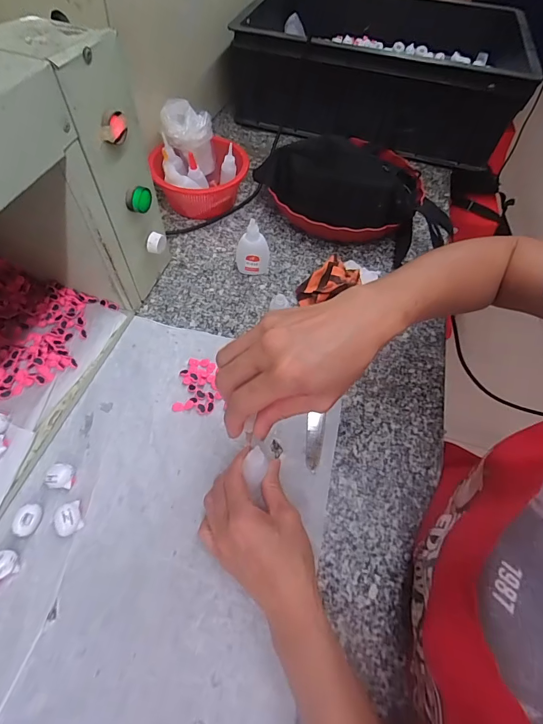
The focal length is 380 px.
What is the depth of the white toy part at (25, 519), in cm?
34.0
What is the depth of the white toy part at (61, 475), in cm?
36.3
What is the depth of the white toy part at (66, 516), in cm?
34.0
